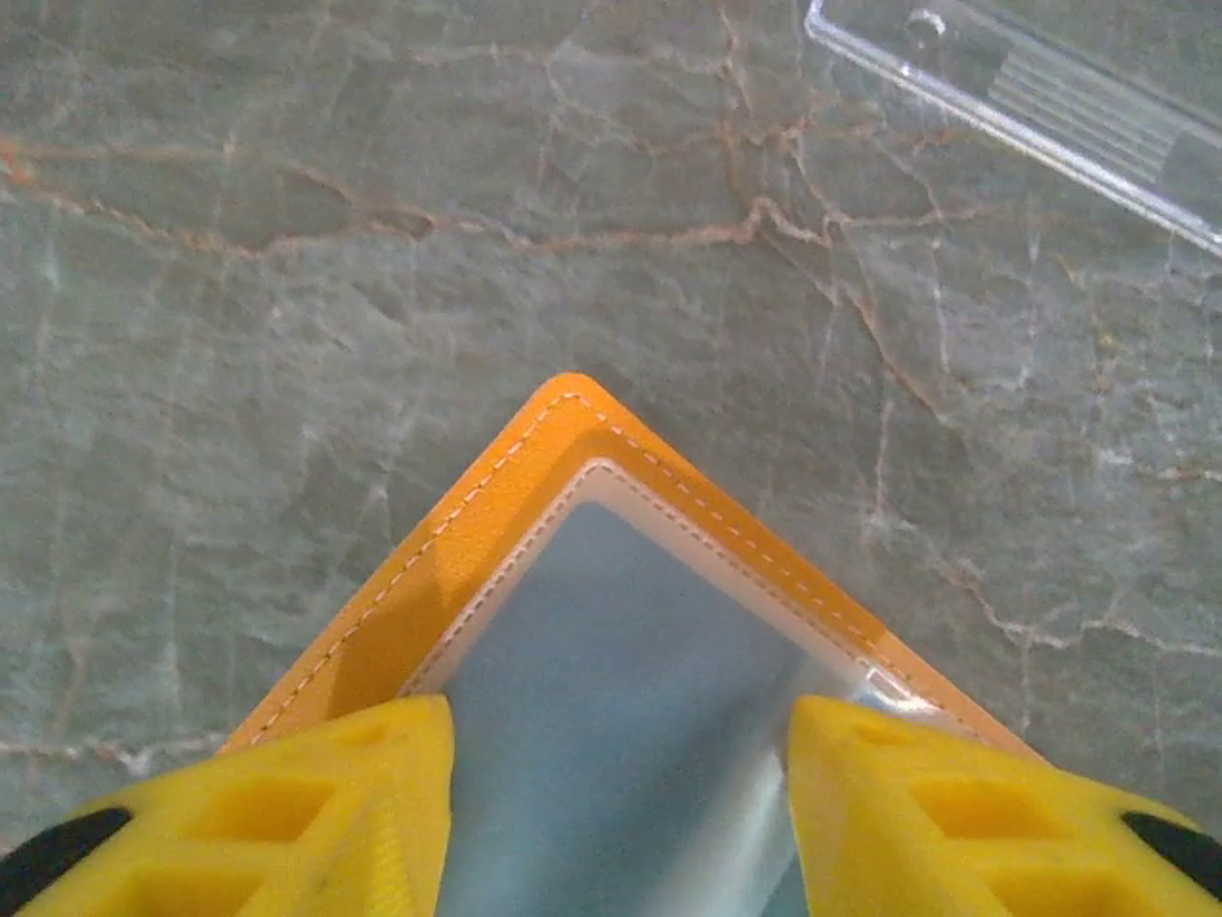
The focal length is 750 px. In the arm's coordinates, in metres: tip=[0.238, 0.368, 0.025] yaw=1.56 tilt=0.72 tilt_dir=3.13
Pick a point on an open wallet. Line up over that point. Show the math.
Open wallet: at (631, 631)
Where the gripper would land: (621, 726)
Gap right in the image ≈ 0.002 m
Gap up in the image ≈ 0.013 m
Image right, in the arm's axes = (cos(yaw), sin(yaw)) = (cos(1.56), sin(1.56)) = (0.011, 1.000)
Image up, in the arm's axes = (-sin(yaw), cos(yaw)) = (-1.000, 0.011)
Move = gap right × image right + gap up × image up = 0.002 × (0.011, 1.000) + 0.013 × (-1.000, 0.011) = (-0.013, 0.002) m
Target = tip + move = (0.238, 0.368) + (-0.013, 0.002) = (0.225, 0.370) m
Distance to move = √((-0.013)² + 0.002²) = 0.013 m
Lined up before the move (within 0.02 m)? 0.013 < 0.02, so yes
